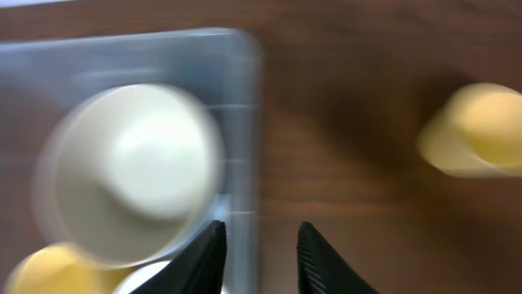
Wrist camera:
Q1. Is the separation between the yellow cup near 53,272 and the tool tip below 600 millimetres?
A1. Yes

